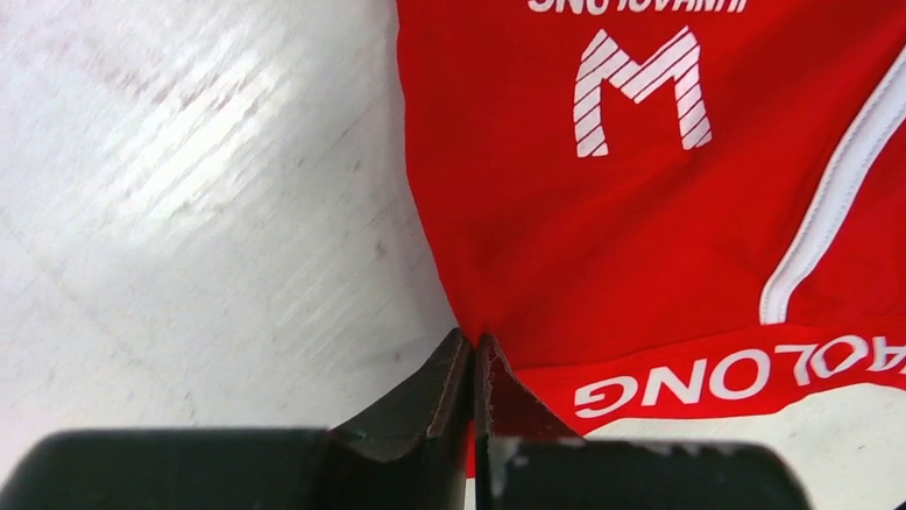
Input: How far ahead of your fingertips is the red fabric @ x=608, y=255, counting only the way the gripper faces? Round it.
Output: About 2 centimetres.
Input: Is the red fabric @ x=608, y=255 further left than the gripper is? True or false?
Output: False.
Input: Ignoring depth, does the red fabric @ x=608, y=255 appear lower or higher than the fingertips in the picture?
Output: Higher.
